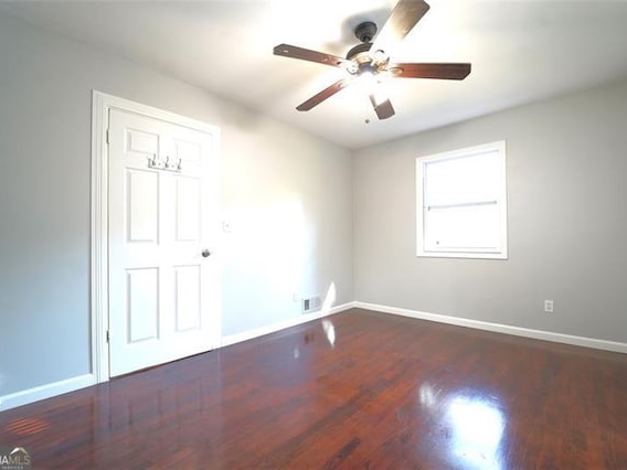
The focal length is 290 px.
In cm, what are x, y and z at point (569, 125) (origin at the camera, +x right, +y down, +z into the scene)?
(258, -111, 291)

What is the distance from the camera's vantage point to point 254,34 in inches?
81.9

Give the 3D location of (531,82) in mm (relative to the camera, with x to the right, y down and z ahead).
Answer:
(2010, -1408, 2664)

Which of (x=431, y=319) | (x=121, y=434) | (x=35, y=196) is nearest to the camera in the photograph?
(x=121, y=434)

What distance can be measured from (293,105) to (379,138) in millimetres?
1527

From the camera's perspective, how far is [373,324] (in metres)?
3.64

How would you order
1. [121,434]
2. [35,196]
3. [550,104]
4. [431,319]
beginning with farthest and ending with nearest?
[431,319], [550,104], [35,196], [121,434]

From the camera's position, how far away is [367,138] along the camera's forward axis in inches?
164

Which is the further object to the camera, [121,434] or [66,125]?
[66,125]

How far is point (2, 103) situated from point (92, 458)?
2.17m

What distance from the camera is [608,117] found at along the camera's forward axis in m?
2.72

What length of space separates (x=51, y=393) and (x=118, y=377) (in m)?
0.39

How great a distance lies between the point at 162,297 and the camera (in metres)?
2.59

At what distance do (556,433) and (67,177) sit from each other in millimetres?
3465

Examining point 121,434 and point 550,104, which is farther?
point 550,104

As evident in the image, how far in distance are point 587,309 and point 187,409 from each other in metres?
3.62

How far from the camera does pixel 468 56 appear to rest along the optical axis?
7.49 feet

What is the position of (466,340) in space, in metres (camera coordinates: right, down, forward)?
(1.61, 1.11, 3.05)

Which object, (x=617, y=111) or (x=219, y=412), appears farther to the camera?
(x=617, y=111)

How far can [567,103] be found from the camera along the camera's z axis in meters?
2.92

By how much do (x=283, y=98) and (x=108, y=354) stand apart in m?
2.76

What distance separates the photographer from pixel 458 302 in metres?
3.61

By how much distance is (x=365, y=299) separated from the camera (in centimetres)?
454
